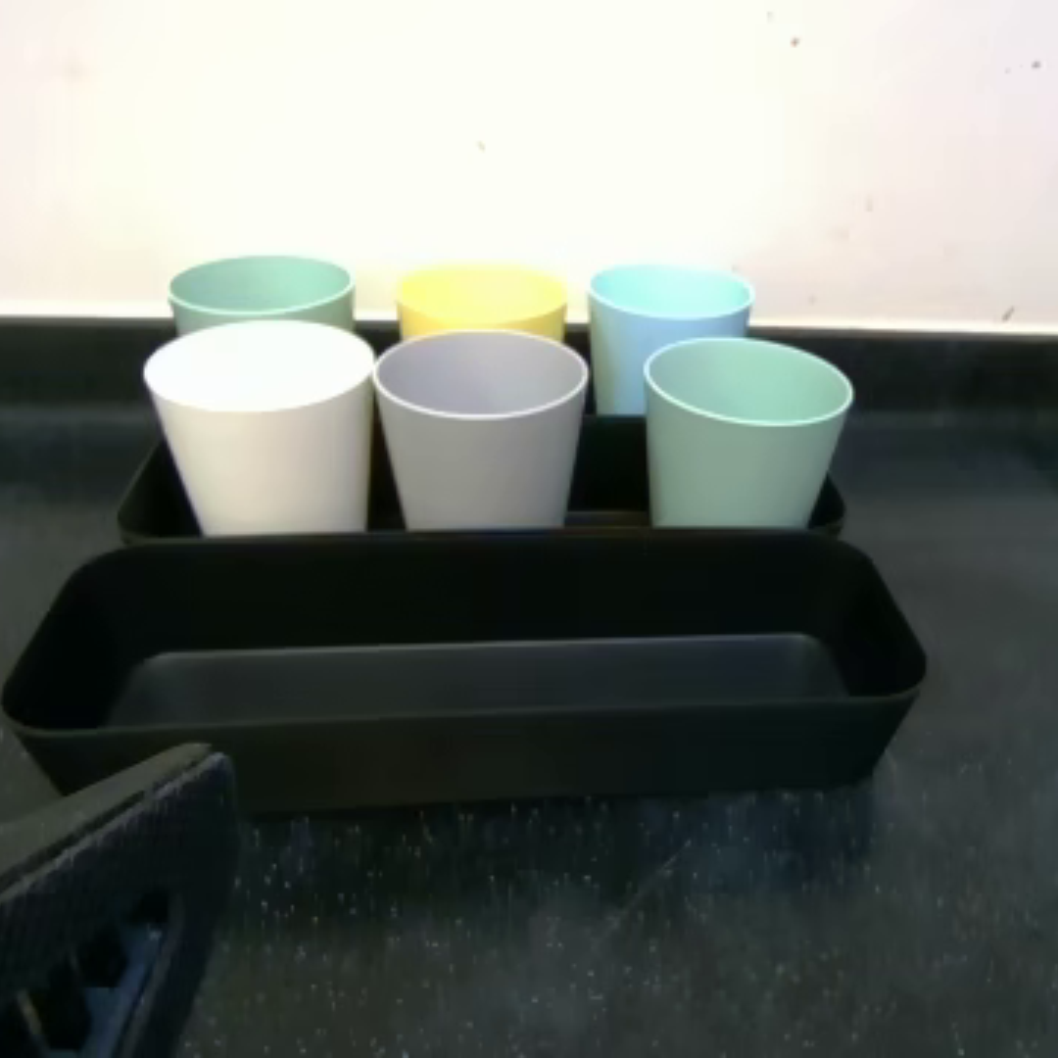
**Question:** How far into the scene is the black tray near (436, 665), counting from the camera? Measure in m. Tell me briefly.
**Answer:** The black tray near (436, 665) appears at a camera distance of 0.329 meters.

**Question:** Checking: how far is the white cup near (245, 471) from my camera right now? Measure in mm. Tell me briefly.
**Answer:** The camera sees the white cup near (245, 471) at a depth of 322 millimeters.

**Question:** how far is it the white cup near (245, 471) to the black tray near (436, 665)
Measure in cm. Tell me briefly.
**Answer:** Between the white cup near (245, 471) and the black tray near (436, 665), the distance is 9.2 centimeters.

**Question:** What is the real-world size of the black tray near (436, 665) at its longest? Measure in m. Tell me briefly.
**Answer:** Measured along its longest side, the black tray near (436, 665) is about 0.260 meters.

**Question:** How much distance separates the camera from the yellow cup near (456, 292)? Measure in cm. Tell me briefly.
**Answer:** The distance from the camera to the yellow cup near (456, 292) is 41.4 centimeters.

